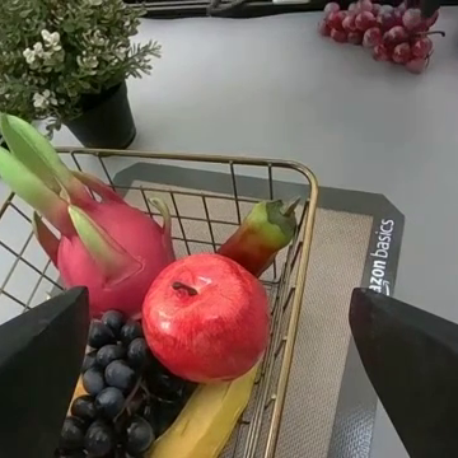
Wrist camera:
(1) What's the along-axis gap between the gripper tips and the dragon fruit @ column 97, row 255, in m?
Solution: 0.156 metres
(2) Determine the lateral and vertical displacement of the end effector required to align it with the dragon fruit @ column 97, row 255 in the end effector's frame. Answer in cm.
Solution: Left: 6.8 centimetres, then down: 5.2 centimetres
